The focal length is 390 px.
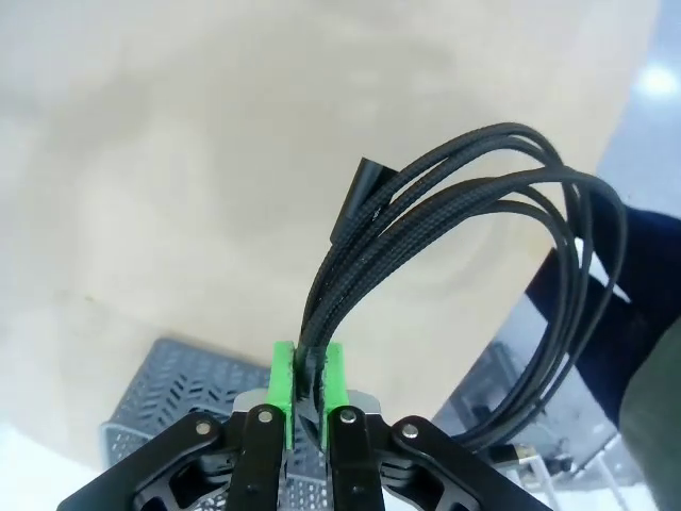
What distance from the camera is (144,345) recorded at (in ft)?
1.183

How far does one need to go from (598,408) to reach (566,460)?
1.567 ft

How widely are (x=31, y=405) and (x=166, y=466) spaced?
21.62 inches

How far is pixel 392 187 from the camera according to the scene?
4.58 inches

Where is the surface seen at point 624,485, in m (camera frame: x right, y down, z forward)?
(2.314, 1.802, 2.148)

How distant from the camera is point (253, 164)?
28.7 centimetres

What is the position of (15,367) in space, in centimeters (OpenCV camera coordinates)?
(-44.1, 13.9, 37.6)

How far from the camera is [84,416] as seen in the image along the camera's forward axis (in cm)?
41.3

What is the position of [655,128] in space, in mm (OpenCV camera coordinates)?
(1249, -541, 1089)

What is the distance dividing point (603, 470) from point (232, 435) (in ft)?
9.852

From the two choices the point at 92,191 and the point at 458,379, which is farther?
the point at 458,379

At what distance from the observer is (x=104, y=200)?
0.290 m

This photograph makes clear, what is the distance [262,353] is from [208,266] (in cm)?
10.5

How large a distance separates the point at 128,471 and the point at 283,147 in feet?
0.821

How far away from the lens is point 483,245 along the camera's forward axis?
0.327 metres

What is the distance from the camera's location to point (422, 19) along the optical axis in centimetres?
24.1

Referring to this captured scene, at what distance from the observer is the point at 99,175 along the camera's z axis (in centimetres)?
28.0

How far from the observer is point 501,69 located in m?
0.258

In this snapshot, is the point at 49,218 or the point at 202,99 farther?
the point at 49,218

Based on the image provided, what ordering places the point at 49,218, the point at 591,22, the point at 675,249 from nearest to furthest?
the point at 591,22 < the point at 49,218 < the point at 675,249

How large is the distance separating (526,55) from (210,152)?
0.263 metres

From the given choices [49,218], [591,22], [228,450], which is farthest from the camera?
[49,218]

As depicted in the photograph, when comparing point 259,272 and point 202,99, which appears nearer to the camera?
point 202,99
